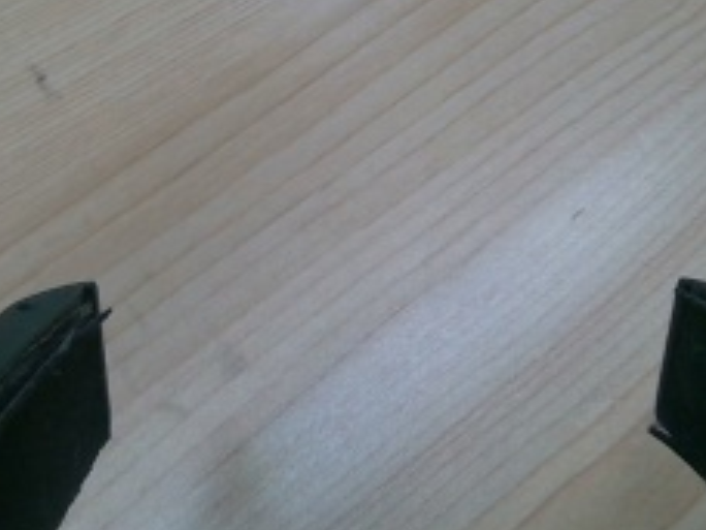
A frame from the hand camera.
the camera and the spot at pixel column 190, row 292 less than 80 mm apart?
No.
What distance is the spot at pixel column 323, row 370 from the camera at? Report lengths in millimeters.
145 mm.
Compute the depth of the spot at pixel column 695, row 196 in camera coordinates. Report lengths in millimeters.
160 mm.
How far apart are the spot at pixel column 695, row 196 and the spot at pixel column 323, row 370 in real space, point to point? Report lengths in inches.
3.7 in.
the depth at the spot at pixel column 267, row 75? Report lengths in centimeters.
17.9 cm.
